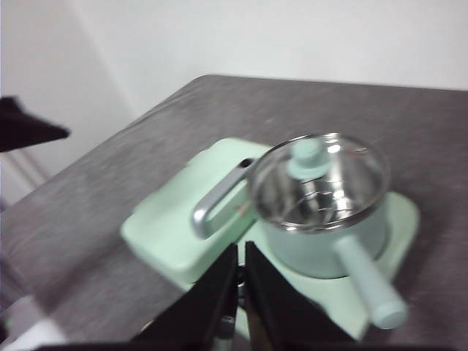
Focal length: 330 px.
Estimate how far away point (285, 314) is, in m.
0.075
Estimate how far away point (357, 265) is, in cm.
31.0
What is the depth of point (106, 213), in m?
0.682
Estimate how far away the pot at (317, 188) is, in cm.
38.9
